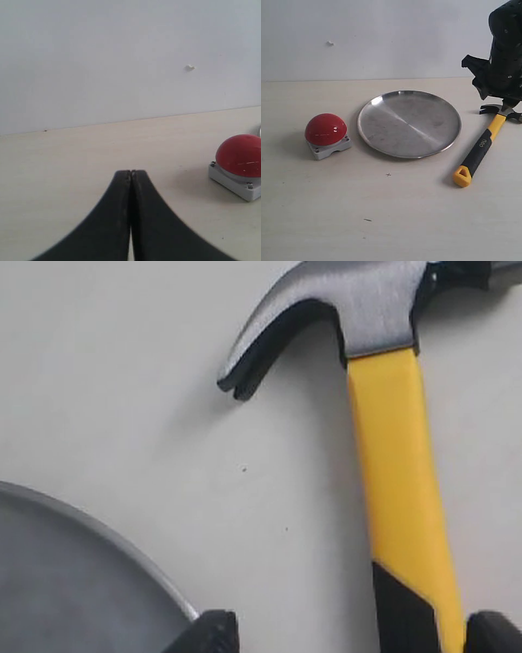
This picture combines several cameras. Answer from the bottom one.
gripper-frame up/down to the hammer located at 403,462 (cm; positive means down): -0.2
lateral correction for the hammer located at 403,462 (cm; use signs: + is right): +1.9
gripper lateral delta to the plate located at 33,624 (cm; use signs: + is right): -11.7
